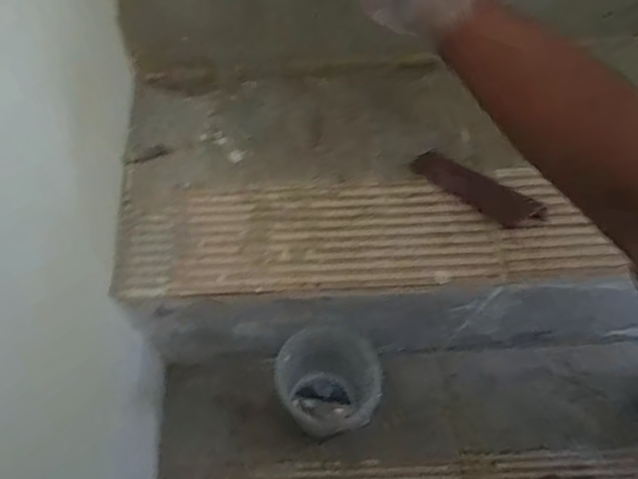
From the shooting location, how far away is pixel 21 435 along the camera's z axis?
378 millimetres

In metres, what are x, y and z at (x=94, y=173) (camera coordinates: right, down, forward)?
(-0.214, -0.063, 0.501)

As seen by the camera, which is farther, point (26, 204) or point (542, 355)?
point (542, 355)

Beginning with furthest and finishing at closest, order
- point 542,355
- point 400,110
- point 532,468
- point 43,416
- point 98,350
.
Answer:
point 542,355, point 532,468, point 400,110, point 98,350, point 43,416

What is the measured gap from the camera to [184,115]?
52.1 centimetres

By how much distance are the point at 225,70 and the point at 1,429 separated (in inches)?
14.51

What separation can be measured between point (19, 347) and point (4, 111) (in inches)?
7.80

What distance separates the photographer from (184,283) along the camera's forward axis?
43.7cm

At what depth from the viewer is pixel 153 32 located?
0.49m

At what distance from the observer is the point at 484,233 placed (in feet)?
1.56

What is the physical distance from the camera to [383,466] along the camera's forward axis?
59.1 cm

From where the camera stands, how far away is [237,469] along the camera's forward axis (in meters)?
0.58

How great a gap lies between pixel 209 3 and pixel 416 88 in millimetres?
208

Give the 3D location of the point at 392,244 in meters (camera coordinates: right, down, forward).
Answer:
(0.061, 0.005, 0.466)

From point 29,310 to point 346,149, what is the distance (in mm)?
310

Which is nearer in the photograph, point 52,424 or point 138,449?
point 52,424

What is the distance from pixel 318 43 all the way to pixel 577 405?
0.49 m

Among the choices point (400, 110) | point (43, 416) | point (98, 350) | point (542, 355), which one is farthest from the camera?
point (542, 355)

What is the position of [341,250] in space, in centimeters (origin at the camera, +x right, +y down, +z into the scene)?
(1.7, 0.9, 45.9)

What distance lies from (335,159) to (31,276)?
0.28 metres

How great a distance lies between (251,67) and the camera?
53.2 centimetres

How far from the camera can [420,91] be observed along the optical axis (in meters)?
0.54

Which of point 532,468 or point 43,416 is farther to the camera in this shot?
point 532,468
